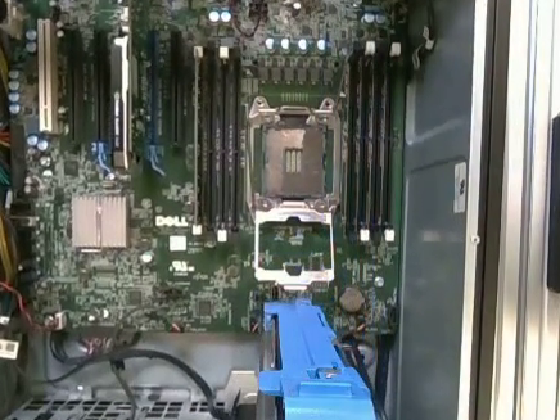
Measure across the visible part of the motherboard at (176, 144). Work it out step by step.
True span ≈ 31.8 cm
Edge pixels: (13, 144), (402, 146)
Span in pixels = √((402 - 13)² + (146 - 144)²) = 389 px
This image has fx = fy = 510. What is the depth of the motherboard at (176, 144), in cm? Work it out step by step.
Distance from the camera = focal length · true span / span in pixels = 510 · 31.8 / 389 = 41.7 cm
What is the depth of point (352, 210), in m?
0.428
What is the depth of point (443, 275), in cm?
33.4
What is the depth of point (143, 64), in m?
0.382
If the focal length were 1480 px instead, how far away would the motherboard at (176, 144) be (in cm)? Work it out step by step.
Distance from the camera = focal length · true span / span in pixels = 1480 · 31.8 / 389 = 121.0 cm
